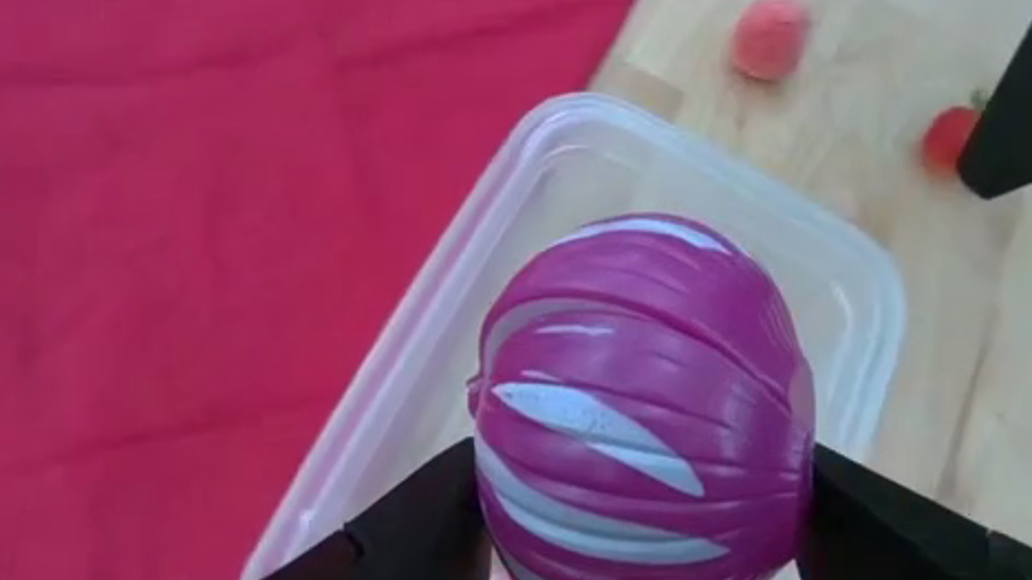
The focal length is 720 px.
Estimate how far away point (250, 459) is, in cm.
20.6
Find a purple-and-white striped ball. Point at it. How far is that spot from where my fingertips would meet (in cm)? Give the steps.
Where the fingertips would meet: at (652, 479), depth ≈ 11.0 cm
Purple-and-white striped ball: at (640, 391), depth ≈ 7.5 cm
Ahead = object depth − fingertip depth = 7.5 − 11.0 = -3.5 cm
Right of the fingertips ≈ -0.4 cm
Down from the fingertips ≈ -1.5 cm
Distance = √(ahead² + right² + down²) = √((-3.5)² + (-0.4)² + (-1.5)²) = 3.8 cm
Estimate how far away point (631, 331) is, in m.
0.08
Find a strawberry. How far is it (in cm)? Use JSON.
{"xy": [940, 131], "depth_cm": 27.6}
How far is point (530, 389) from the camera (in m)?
0.08
